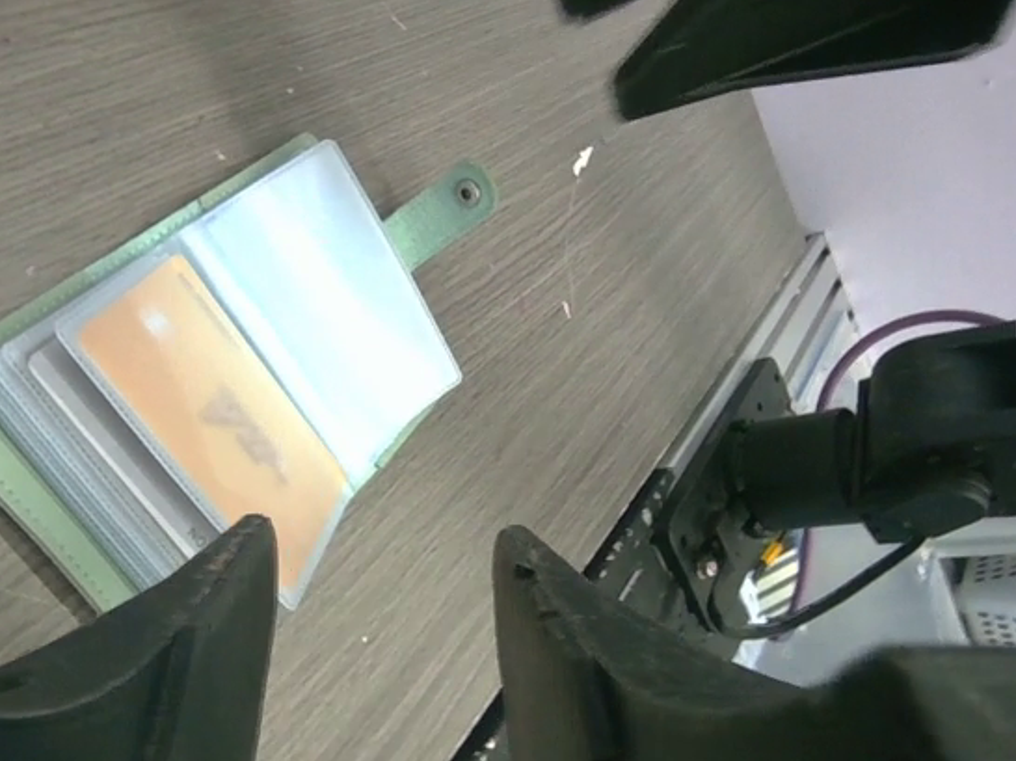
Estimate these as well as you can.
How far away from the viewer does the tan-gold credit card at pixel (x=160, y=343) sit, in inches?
8.3 inches
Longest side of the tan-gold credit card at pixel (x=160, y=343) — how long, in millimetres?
86 millimetres
